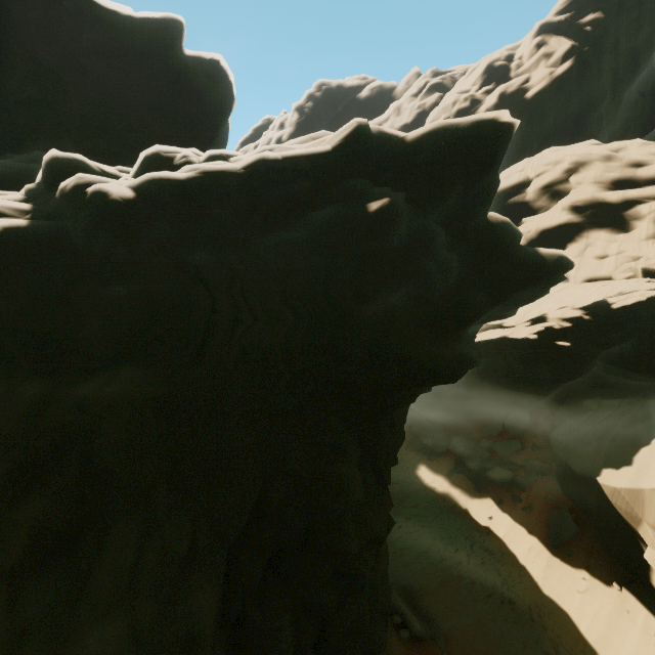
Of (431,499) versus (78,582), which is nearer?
(78,582)

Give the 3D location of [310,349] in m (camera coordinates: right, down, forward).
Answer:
(-0.44, 0.57, 8.51)

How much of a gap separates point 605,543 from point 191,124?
45.7 metres

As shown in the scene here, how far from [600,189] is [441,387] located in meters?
19.0

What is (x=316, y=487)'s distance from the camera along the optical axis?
8.18m

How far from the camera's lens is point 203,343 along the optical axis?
9500 mm

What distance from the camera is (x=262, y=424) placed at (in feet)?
28.1

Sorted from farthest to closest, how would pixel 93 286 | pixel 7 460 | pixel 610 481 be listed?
pixel 610 481 > pixel 93 286 > pixel 7 460

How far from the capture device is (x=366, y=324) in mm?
8703

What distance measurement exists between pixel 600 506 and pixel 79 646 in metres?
18.9

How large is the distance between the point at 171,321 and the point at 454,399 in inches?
881

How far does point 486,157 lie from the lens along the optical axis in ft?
27.4

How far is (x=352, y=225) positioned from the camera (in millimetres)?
7207

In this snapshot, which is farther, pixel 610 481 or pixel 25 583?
pixel 610 481

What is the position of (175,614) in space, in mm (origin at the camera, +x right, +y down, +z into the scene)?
(-2808, 5304, 6051)

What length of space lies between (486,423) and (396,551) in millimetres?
14396

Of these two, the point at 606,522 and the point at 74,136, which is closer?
the point at 606,522

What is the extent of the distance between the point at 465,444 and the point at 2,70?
44.3m

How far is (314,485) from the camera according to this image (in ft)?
26.9

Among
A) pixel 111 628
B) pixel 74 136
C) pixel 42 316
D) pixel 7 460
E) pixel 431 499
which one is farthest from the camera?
pixel 74 136

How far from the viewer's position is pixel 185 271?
29.6 ft

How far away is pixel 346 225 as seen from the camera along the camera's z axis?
728 cm

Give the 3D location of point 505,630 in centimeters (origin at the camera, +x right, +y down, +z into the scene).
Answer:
(728, 1244, 1343)
